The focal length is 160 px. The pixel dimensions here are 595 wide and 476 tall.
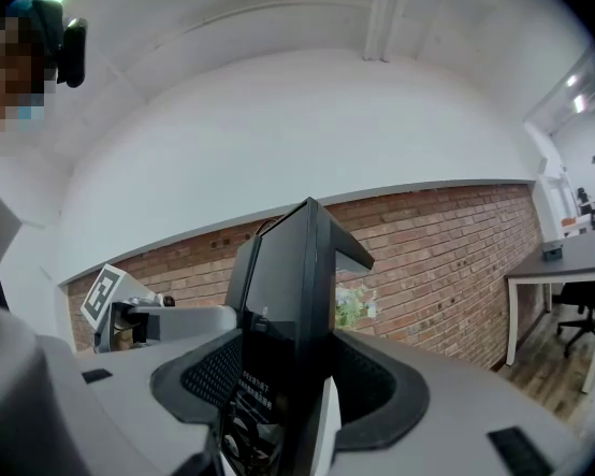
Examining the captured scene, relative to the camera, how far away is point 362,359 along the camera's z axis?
68 millimetres

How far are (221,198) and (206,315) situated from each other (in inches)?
28.30

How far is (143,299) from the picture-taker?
0.121m

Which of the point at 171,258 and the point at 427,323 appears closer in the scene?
the point at 427,323

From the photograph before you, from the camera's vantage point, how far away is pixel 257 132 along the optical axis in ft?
2.626

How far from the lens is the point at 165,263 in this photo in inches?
31.11

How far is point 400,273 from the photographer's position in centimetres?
74.1

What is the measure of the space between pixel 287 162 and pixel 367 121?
0.546 meters

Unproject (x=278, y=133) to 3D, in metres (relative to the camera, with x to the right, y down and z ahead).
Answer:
(-0.092, -0.556, 0.790)

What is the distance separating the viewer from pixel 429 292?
71.1cm

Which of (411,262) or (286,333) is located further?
(411,262)

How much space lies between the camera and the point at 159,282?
0.765 metres

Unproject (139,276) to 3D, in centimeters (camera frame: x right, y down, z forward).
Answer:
(-104.3, 23.7, 77.6)

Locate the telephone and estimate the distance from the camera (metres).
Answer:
(283,344), 0.091 metres

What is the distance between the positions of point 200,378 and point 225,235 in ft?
2.747

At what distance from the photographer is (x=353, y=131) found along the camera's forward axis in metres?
0.780

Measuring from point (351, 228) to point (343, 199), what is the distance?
0.500 feet

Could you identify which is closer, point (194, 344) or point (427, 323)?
point (194, 344)
